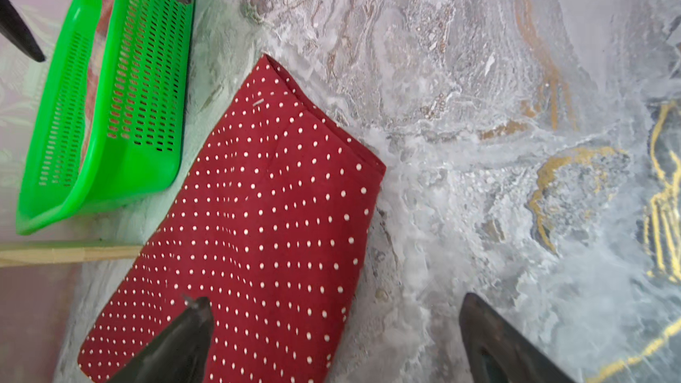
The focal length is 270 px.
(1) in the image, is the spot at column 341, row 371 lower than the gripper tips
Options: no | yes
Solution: yes
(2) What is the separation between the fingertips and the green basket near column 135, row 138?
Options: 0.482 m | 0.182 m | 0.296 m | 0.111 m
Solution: 0.296 m
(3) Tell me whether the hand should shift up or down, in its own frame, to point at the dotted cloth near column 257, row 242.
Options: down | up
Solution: down
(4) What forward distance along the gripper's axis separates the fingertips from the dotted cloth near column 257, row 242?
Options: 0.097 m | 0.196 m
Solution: 0.097 m
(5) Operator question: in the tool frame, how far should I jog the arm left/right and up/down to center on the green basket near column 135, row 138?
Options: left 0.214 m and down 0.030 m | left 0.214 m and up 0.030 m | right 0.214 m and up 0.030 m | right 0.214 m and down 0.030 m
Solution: left 0.214 m and down 0.030 m
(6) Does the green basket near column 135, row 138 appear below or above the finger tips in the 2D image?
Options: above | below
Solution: above
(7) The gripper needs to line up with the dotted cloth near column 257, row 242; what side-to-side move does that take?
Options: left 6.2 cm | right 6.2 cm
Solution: left 6.2 cm
